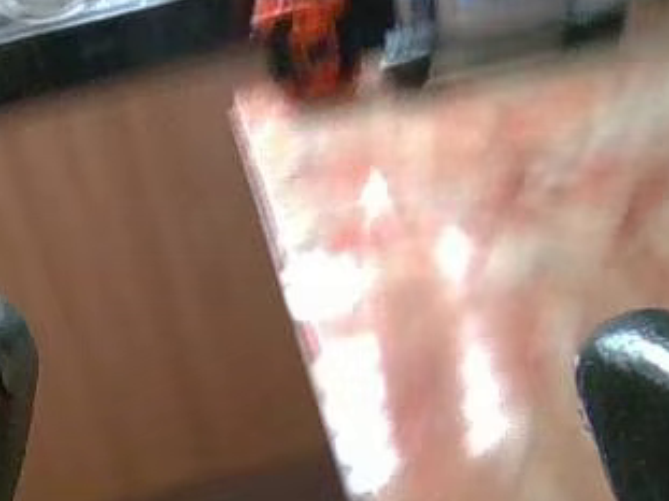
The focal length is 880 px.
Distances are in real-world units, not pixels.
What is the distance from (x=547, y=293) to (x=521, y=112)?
34.6 centimetres

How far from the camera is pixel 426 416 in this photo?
286mm

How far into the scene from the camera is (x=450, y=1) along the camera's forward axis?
1.117 metres

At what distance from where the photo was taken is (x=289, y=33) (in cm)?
81.3

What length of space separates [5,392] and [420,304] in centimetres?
29.2

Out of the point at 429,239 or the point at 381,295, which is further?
the point at 429,239

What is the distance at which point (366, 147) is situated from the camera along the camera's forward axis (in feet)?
2.180

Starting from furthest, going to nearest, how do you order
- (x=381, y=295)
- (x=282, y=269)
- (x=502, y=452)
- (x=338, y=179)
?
(x=338, y=179)
(x=282, y=269)
(x=381, y=295)
(x=502, y=452)

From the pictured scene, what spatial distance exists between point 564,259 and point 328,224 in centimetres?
14.2

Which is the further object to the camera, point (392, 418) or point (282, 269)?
point (282, 269)

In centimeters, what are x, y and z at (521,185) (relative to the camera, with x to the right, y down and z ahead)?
(10.4, -3.6, 50.2)

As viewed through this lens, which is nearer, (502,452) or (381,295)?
(502,452)

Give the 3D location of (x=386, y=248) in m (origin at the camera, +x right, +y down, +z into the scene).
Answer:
(0.025, -0.001, 0.441)

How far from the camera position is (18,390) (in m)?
0.092

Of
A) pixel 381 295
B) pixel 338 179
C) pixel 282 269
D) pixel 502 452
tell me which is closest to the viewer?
pixel 502 452

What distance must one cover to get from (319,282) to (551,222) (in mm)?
122

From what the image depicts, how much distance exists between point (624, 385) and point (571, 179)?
0.420 m

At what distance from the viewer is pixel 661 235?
40.6cm

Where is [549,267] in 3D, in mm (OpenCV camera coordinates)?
(94, 8, 390)

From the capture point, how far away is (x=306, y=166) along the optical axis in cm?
63.7

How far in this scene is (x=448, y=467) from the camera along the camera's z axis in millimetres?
257

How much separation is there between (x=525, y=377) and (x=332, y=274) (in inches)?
5.31

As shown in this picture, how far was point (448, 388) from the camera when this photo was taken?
30.1 centimetres
